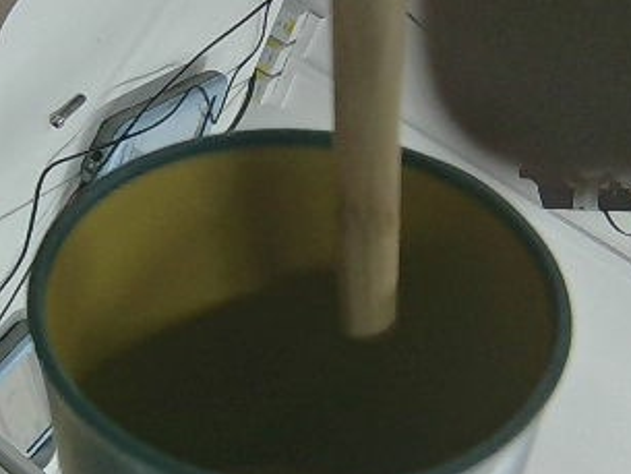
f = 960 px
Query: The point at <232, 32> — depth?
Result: The point at <232, 32> lies at roughly 1.087 metres from the camera.
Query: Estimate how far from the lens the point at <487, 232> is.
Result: In camera coordinates, the point at <487, 232> has a depth of 0.166 metres.
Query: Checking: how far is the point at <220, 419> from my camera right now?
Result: The z-distance from the camera to the point at <220, 419> is 0.199 metres.
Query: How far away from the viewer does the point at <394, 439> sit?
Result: The camera sees the point at <394, 439> at a depth of 0.191 metres.
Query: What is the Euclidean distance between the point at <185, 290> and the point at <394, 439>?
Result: A straight line from the point at <185, 290> to the point at <394, 439> would be 0.051 metres long.
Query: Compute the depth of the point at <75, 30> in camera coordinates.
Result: In this image, the depth of the point at <75, 30> is roughly 0.773 metres.
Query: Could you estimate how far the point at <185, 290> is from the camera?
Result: Measured from the camera, the point at <185, 290> is 0.181 metres away.
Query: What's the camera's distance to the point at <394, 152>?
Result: The distance between the lens and the point at <394, 152> is 0.147 metres.
